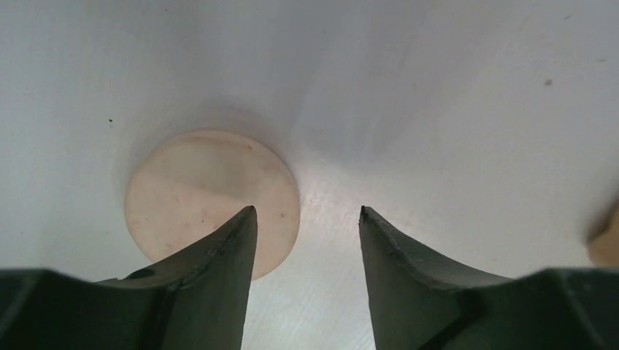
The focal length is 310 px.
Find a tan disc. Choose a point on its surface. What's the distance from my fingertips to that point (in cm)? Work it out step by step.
Where the fingertips would meet: at (307, 213), depth: about 14.9 cm
Tan disc: at (212, 173), depth: about 16.1 cm
Forward = object depth - fingertip depth = 16.1 - 14.9 = 1.2 cm
Right of the fingertips: about -4.9 cm
Down from the fingertips: about -1.9 cm
Distance = sqrt(forward^2 + right^2 + down^2) = sqrt(1.2^2 + (-4.9)^2 + (-1.9)^2) = 5.4 cm
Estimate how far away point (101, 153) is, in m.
0.16
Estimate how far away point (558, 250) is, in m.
0.20
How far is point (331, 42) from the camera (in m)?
0.14
